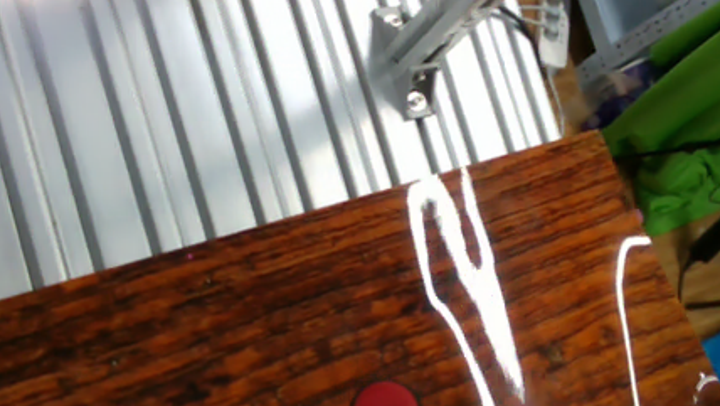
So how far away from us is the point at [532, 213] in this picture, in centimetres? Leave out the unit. 67.4
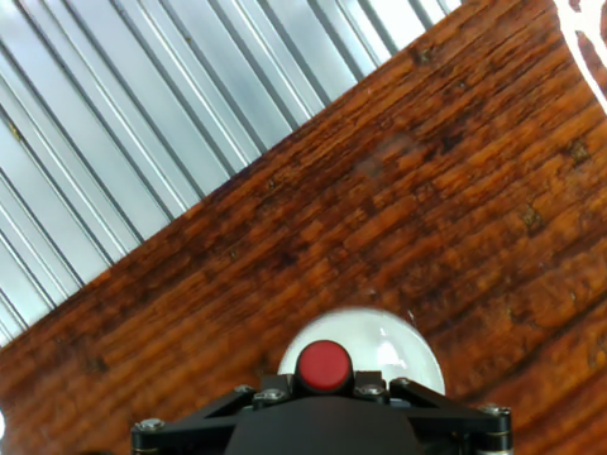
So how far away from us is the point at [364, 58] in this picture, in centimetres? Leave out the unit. 56.3
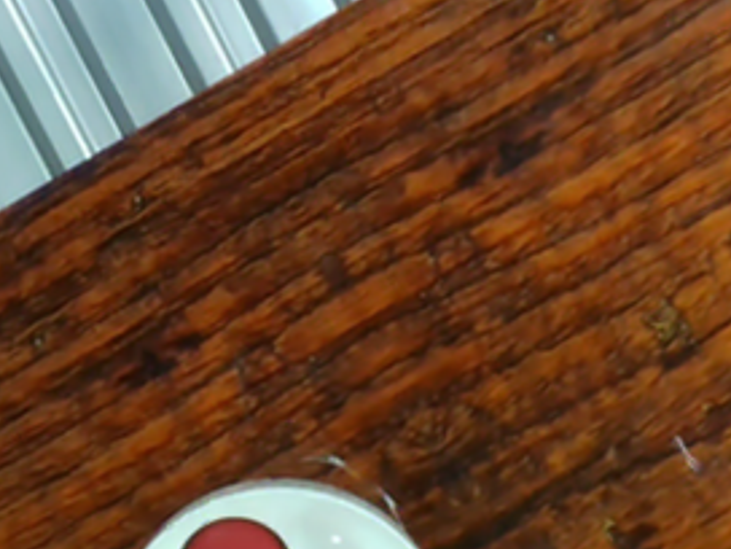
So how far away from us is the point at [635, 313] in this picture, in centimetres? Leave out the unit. 59.8
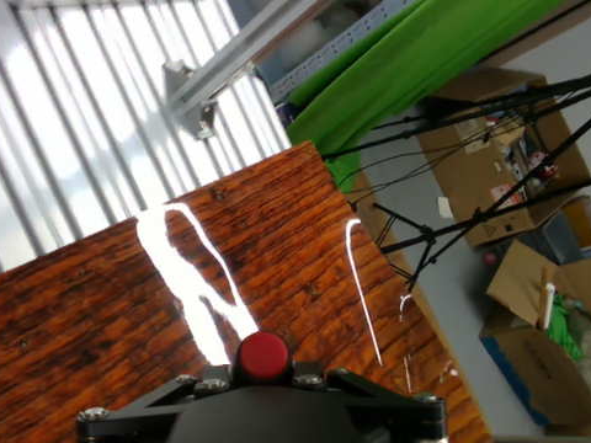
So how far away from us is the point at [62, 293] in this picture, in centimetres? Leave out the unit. 50.7
